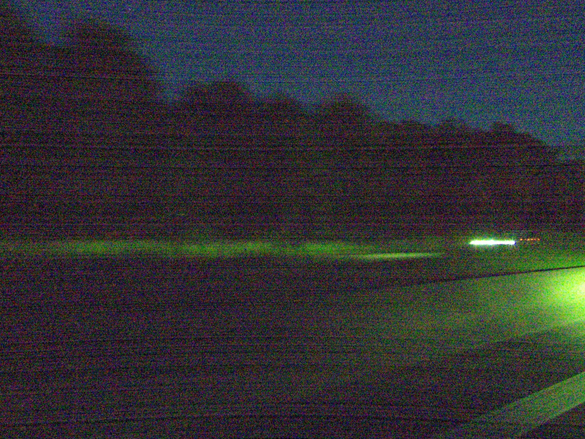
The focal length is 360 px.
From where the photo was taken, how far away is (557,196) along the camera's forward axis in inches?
1885

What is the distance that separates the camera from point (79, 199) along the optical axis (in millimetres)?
20890

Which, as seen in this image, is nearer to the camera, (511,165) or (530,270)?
(530,270)

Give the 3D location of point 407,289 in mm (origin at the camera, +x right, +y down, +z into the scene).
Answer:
(1280, 755, 4044)

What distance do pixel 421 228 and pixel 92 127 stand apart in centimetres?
3193

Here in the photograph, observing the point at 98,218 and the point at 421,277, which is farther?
the point at 98,218

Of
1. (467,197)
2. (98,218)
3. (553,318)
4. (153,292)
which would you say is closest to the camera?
(153,292)

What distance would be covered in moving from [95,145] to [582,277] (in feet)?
81.3

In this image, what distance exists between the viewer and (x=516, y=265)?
570cm

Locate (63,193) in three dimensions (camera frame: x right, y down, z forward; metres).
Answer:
(-13.10, -1.43, 20.35)

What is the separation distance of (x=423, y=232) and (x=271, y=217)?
17.1m

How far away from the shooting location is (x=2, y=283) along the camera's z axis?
253 cm

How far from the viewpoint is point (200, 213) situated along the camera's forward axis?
974 inches

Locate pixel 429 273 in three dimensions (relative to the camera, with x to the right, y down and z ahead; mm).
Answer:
(1870, 712, 4937)

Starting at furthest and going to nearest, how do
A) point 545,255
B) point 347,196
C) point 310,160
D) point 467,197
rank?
1. point 467,197
2. point 347,196
3. point 310,160
4. point 545,255

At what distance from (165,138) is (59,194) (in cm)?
777

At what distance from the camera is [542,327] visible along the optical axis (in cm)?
522

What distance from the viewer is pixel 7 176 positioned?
22.4 m

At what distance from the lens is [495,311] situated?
4.87m

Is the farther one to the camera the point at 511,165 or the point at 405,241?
the point at 511,165

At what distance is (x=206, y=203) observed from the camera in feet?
84.9

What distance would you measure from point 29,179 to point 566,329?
27938 millimetres

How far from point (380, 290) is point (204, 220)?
72.3 ft
